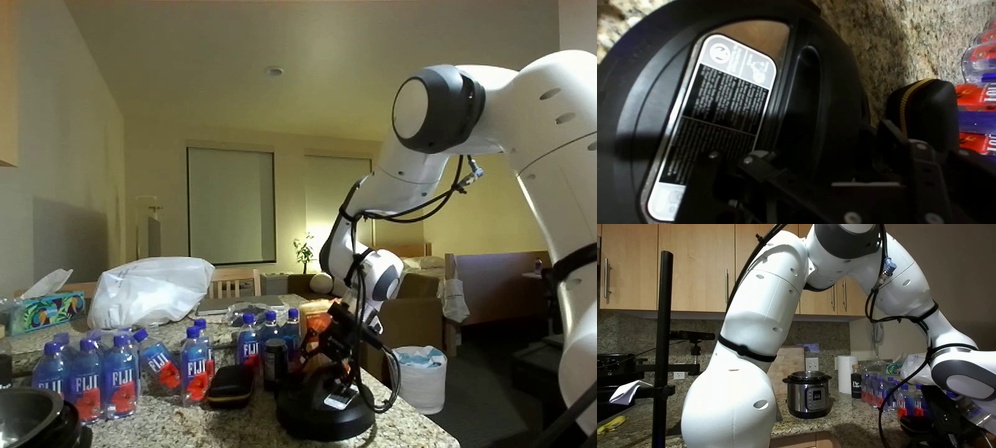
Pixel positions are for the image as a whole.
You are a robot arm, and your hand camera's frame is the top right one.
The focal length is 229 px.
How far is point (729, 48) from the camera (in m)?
0.128
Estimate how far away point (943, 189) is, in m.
0.084
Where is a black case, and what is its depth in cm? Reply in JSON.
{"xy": [927, 115], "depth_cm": 26.2}
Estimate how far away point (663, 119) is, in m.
0.110
